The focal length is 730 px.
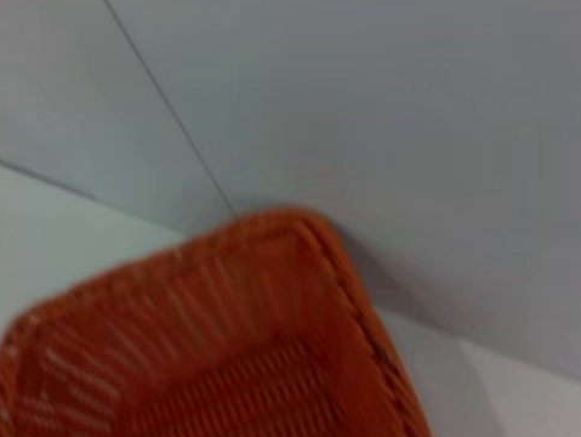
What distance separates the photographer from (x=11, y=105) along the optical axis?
518mm

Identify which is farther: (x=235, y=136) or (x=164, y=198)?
(x=164, y=198)

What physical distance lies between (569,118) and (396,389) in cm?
15.8

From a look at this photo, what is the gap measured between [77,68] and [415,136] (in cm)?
21.5

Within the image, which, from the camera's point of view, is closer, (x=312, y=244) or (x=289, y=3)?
(x=289, y=3)

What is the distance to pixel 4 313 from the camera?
550 millimetres

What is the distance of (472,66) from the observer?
0.23m

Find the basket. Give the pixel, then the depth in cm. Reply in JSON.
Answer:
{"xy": [211, 380], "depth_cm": 45.2}

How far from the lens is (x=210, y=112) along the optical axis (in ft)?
1.20

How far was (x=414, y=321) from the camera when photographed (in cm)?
44.3

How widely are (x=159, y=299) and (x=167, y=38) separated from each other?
156 millimetres

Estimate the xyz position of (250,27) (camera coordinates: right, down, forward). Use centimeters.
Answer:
(-1.6, -7.5, 28.5)

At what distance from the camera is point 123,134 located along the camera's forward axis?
1.482 ft

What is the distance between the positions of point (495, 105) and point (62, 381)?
298 mm

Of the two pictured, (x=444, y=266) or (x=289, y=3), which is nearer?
(x=289, y=3)

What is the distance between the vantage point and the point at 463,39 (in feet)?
0.74

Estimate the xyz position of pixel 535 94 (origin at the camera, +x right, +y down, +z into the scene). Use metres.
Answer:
(0.076, -0.039, 0.230)

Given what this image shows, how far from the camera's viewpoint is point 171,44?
13.03 inches
